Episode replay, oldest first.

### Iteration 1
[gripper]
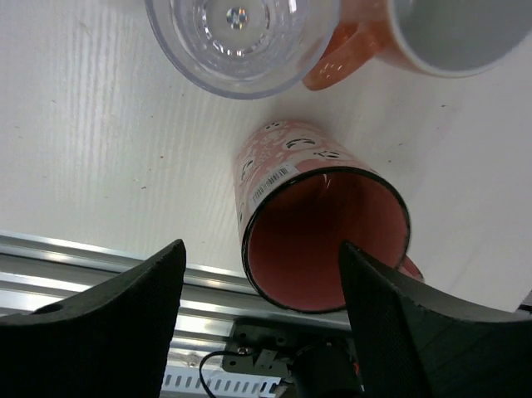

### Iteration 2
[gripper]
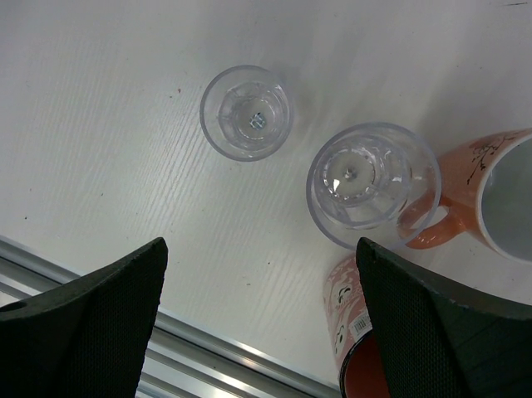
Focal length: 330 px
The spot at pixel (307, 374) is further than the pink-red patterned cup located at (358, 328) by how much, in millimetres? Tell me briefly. That's about 131 millimetres.
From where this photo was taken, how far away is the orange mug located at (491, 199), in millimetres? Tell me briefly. It's about 269 millimetres away.
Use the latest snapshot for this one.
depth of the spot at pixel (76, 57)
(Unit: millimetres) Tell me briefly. Approximately 287 millimetres.
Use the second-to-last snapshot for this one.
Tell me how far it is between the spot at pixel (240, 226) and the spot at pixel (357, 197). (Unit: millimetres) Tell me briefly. It comes to 93 millimetres.
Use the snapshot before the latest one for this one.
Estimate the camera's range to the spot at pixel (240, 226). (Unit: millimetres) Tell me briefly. The depth is 166 millimetres.
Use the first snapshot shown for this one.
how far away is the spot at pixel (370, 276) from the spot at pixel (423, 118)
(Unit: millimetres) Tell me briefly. approx 208 millimetres
